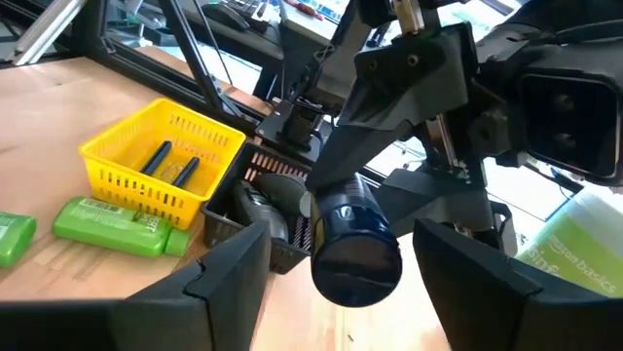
**Dragging the green bottle at (93, 222) to the right in the image: toward the centre or away from the centre?**
toward the centre

**Which side of the image centre is crowded by the yellow tray at (118, 151), left or right?**
left

